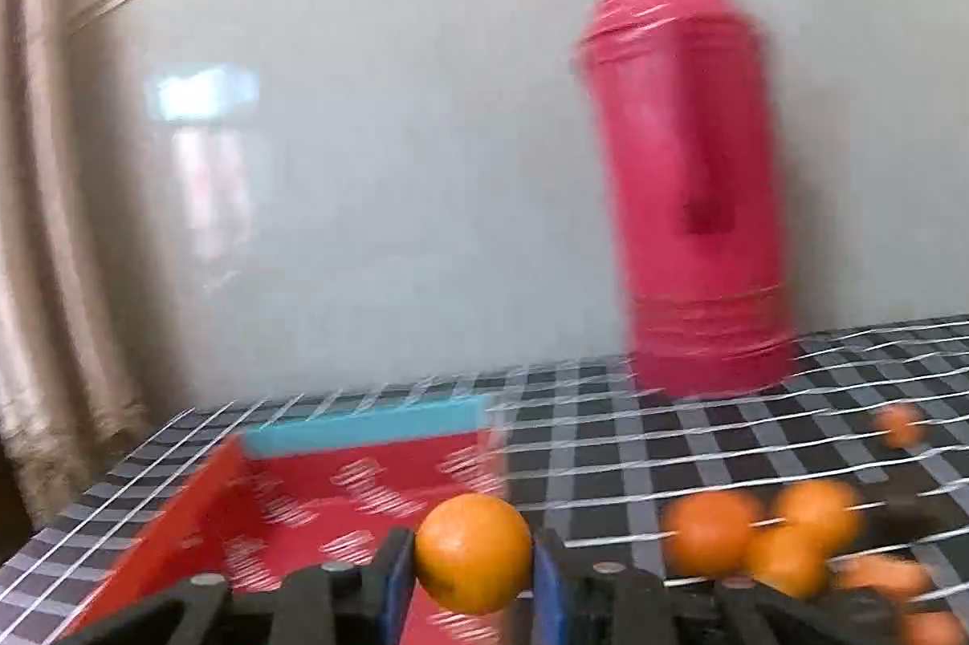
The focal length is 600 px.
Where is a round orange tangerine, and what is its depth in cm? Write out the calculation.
Location: (473, 553)
Endpoints: (474, 492), (474, 615)
Size in pixels = 615 - 492 = 123 px
Real size ≈ 3.0 cm
Depth = focal length × real size / size in pixels = 600 × 3.0 / 123 = 14.6 cm
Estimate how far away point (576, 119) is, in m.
0.50
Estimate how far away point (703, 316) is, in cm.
40.8
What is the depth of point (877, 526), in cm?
24.1
